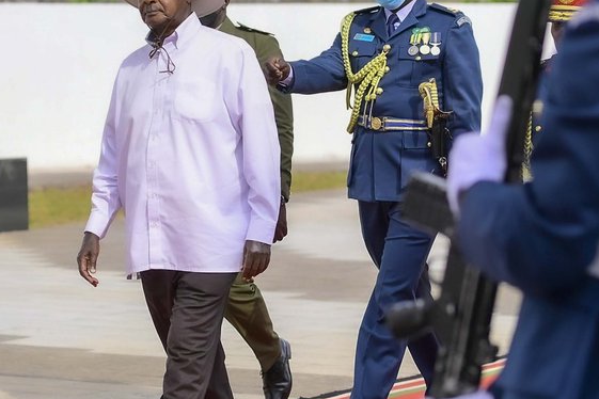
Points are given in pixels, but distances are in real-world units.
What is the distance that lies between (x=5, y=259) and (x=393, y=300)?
334 inches

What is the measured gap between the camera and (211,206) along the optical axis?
20.0ft

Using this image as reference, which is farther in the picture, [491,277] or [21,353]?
[21,353]

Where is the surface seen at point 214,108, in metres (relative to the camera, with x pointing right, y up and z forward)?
(-0.29, 0.31, 6.16)

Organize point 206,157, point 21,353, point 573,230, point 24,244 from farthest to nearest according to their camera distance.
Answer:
point 24,244, point 21,353, point 206,157, point 573,230

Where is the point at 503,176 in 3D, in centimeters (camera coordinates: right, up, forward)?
(34, 4, 303)

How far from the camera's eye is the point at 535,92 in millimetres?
3157

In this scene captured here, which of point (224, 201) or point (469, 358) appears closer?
point (469, 358)

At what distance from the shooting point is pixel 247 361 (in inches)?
379

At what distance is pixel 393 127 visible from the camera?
7045 mm

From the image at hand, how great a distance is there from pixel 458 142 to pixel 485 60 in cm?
2508

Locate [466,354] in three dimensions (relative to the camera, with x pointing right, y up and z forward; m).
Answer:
(0.28, -0.26, 3.08)

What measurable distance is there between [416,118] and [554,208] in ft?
13.9

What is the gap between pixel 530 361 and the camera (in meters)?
2.98

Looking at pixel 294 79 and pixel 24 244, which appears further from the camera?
pixel 24 244

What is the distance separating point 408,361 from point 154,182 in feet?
12.6

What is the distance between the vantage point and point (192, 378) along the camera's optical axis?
5.99 m

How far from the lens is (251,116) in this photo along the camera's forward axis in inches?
244

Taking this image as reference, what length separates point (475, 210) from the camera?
2.94 m

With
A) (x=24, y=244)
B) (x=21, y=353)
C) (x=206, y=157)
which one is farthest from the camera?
(x=24, y=244)

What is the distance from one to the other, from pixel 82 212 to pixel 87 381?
34.7ft

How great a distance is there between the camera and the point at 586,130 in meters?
2.81

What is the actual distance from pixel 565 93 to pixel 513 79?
0.24 metres
